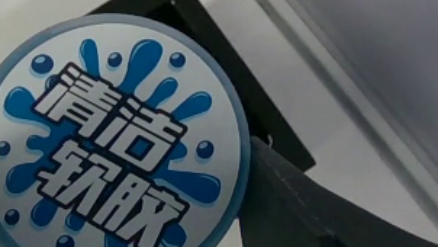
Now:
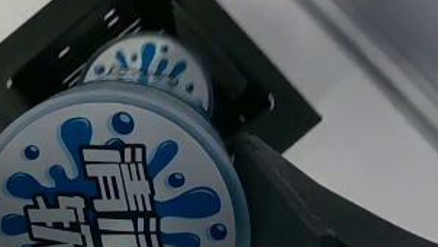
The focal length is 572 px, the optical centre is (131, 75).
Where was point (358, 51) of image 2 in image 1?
[354, 107]
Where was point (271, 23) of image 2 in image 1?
[273, 72]
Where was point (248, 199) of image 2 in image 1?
on the gripper
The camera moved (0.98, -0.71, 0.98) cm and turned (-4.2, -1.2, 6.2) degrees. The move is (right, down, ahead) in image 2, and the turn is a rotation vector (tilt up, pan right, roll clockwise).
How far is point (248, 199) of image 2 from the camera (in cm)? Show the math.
Same point in image 1: it moves with the camera, so can't triangulate
Depth by eye ≈ 12.9 cm
